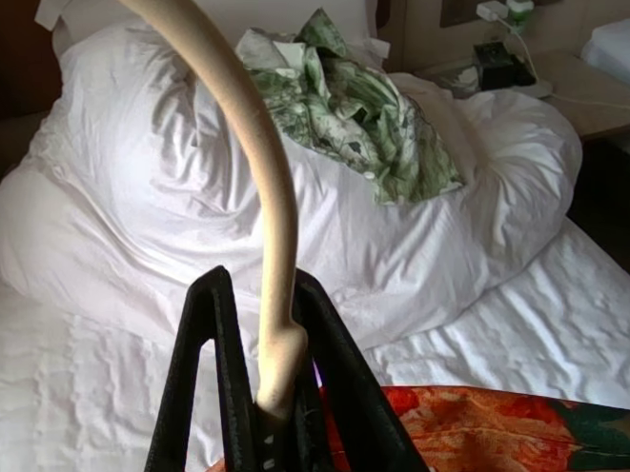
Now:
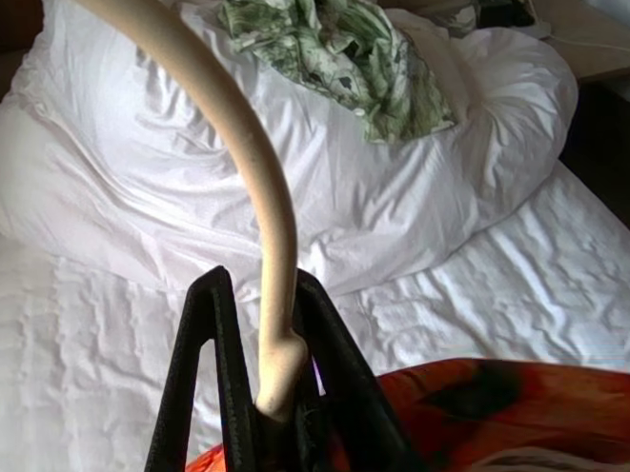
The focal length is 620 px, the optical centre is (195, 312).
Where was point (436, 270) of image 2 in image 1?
[448, 328]
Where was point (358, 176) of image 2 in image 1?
[369, 237]
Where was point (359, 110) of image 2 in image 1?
[369, 174]
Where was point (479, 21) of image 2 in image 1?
[482, 81]
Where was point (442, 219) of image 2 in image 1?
[453, 277]
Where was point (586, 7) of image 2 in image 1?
[586, 66]
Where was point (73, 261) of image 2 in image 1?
[88, 319]
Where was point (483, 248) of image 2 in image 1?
[495, 306]
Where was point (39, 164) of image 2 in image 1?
[56, 224]
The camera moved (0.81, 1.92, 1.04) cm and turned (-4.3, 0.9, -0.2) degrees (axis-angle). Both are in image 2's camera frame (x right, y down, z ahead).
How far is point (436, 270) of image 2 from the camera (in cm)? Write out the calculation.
Match in image 1: (448, 328)
Lens distortion: small
Without the rotation = (448, 328) rotated by (4.3, -0.9, 0.2) degrees = (437, 282)
Disparity in y = 282 − 270 = 12 px
Pixels from centre = 282 − 312 = -30 px
Depth = (focal length × move down − pixels from centre × move ahead) / disparity = (620 × 1.92 − (-30) × 1.04) / 12 = (1190.4 − (-31.2)) / 12 = 1221.6 / 12 = 101.8 cm
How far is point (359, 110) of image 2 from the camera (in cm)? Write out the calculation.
Match in image 1: (369, 174)
Lens distortion: small
Without the rotation = (369, 174) rotated by (4.3, -0.9, 0.2) degrees = (362, 126)
Disparity in y = 126 − 110 = 16 px
Pixels from centre = 126 − 312 = -186 px
Depth = (focal length × move down − pixels from centre × move ahead) / disparity = (620 × 1.92 − (-186) × 1.04) / 16 = (1190.4 − (-193.44)) / 16 = 1383.84 / 16 = 86.5 cm
